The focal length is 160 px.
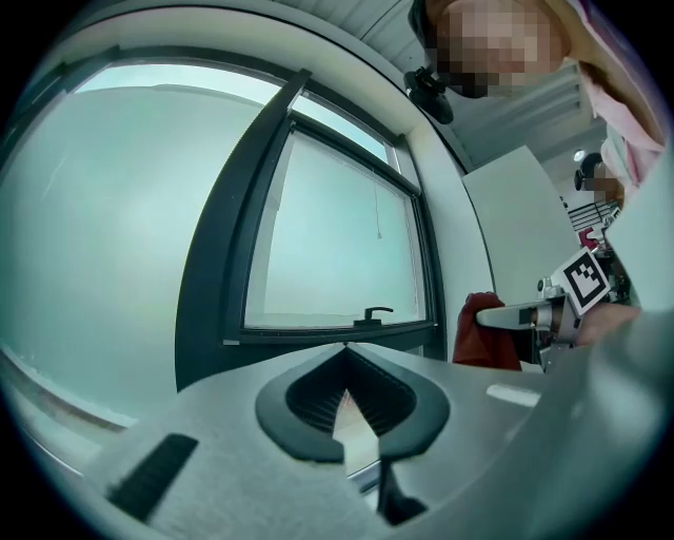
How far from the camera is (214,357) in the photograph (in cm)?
21.8

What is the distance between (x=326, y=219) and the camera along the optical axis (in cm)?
56.7

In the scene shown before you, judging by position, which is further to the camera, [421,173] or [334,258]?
[421,173]

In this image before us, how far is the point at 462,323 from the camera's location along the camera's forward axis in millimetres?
191

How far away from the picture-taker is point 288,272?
0.45m

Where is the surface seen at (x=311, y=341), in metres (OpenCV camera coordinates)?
(-0.068, 0.172, 0.355)

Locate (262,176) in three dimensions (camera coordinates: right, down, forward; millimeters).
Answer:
(-209, -250, 372)

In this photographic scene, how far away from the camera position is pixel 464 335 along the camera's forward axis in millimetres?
181

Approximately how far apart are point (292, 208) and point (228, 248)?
0.931 ft

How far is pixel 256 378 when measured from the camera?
0.06 m

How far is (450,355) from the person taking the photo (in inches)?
25.54

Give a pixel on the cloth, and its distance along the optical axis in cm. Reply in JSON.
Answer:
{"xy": [481, 334], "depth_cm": 16.6}

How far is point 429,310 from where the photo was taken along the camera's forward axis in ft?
2.35

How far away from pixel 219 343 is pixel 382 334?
45.5 cm

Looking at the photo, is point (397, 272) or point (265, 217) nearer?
point (265, 217)

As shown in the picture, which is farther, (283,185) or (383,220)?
(383,220)

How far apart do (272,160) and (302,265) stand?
0.33 metres

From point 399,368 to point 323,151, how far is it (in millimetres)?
820
